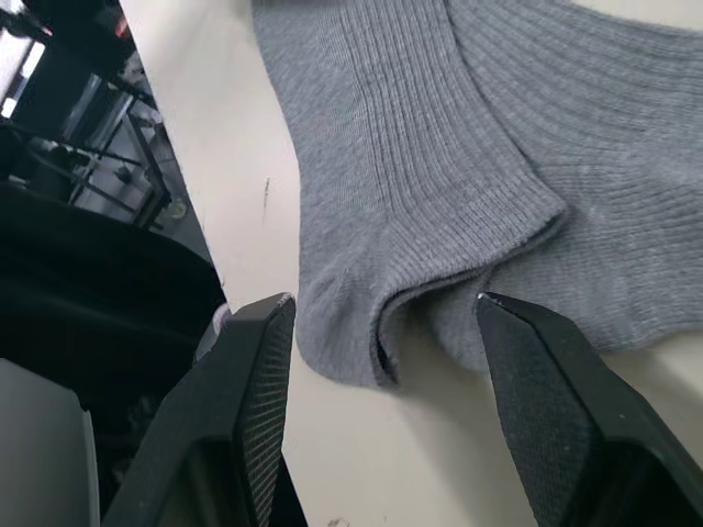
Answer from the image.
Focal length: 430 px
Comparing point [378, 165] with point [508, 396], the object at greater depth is point [378, 165].
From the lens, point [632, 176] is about 9.2 cm away.
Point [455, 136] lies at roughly 12.3 cm from the camera.
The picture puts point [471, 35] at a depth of 13.2 cm.
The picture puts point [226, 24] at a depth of 26.9 cm.
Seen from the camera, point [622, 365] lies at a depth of 8.7 cm.
